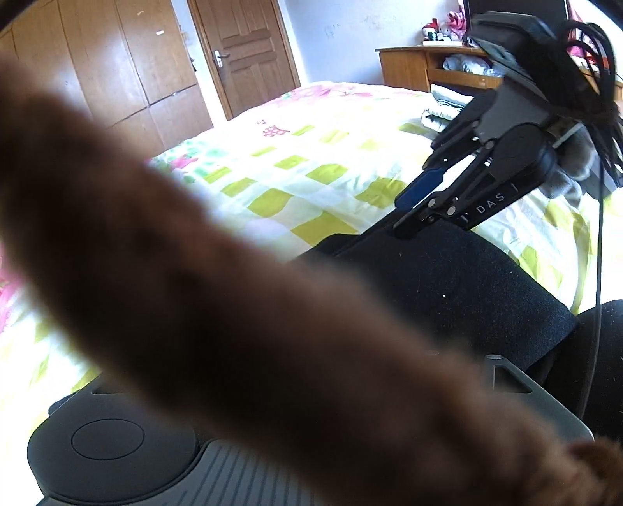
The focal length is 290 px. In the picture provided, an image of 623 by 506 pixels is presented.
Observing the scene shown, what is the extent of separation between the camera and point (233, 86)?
7.396ft

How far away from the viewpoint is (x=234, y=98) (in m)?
2.328

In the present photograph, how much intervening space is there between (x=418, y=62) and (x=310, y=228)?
1.375 meters

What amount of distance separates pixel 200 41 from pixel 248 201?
253.8 cm

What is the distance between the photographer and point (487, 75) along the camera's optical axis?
2.846 ft

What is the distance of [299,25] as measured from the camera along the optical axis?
208.1 cm

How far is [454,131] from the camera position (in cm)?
21.0

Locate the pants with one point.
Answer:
(447,280)

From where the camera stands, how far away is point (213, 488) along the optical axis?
0.040 m

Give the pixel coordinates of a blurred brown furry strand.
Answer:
[233, 292]

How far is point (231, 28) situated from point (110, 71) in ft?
4.064

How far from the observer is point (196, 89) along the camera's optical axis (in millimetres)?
1737

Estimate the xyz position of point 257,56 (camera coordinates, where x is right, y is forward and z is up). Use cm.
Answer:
(-53.3, 220.4, 201.3)

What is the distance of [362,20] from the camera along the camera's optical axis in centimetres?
158.5

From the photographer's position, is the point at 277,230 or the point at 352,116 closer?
the point at 277,230

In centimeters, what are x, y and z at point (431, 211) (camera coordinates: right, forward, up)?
(9.0, 20.6, 4.3)

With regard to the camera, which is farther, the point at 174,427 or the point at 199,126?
the point at 199,126

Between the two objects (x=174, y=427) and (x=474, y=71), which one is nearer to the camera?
(x=174, y=427)

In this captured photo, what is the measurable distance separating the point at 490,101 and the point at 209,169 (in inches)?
22.12

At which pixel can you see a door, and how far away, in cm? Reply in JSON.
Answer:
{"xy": [249, 54], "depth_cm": 215.1}
